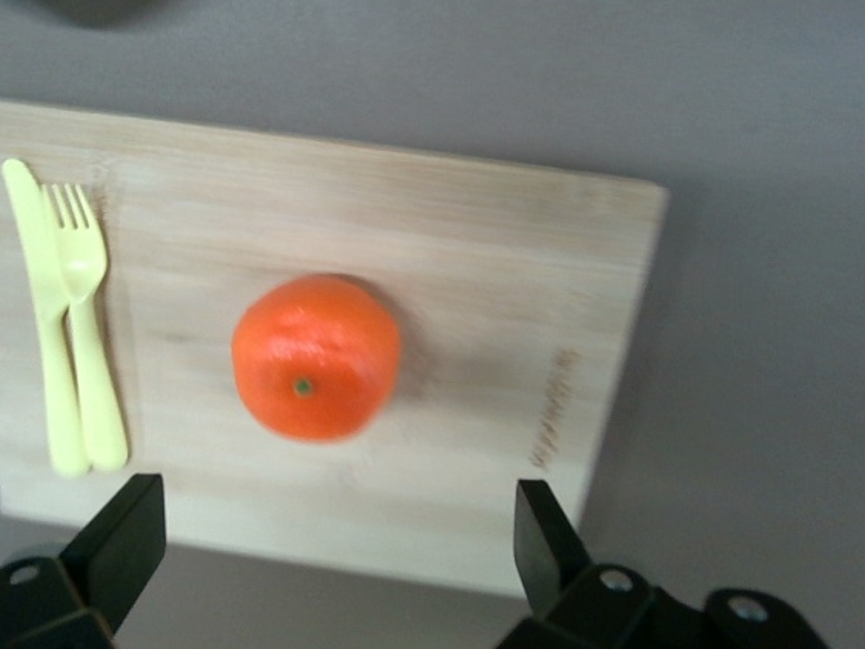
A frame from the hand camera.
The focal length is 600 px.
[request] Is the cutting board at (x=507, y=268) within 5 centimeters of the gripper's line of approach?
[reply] no
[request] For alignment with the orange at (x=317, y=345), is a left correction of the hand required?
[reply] yes
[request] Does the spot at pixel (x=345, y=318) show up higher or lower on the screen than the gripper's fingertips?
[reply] The spot at pixel (x=345, y=318) is higher in the image.
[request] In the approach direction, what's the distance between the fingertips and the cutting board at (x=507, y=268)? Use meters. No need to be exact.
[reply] Moving straight along its axis, the tool tip reaches the level of the cutting board at (x=507, y=268) after 0.12 meters.
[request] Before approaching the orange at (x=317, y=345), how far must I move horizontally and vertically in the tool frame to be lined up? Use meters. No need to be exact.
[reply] Aligning the claw with the orange at (x=317, y=345) in the gripper's frame takes 0.01 meters left and 0.03 meters up.
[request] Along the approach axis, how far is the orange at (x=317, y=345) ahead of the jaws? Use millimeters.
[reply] Along where the gripper points, the separation between its tips and the orange at (x=317, y=345) is 83 millimeters.
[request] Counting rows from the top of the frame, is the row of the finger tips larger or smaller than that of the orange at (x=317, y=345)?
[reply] The row number is larger for the finger tips.
